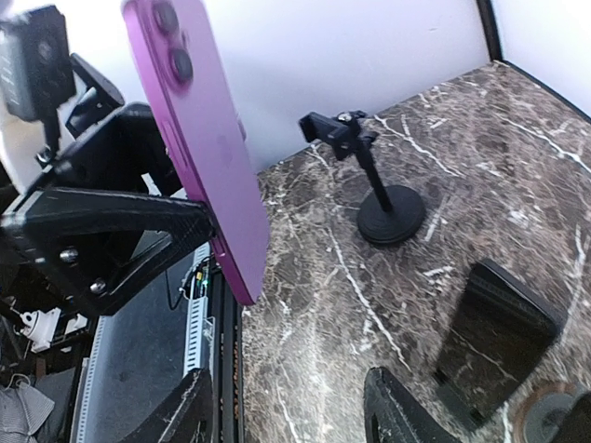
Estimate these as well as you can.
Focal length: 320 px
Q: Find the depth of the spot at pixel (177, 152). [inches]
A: 4.0
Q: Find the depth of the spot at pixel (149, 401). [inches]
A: 19.1
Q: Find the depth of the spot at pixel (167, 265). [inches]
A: 4.9
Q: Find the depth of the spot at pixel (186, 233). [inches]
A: 4.5
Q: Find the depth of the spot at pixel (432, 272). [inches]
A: 15.8
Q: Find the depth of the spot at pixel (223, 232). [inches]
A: 4.8
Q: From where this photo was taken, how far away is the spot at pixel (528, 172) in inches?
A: 15.9
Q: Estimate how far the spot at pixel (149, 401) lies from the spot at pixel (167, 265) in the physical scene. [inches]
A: 20.7
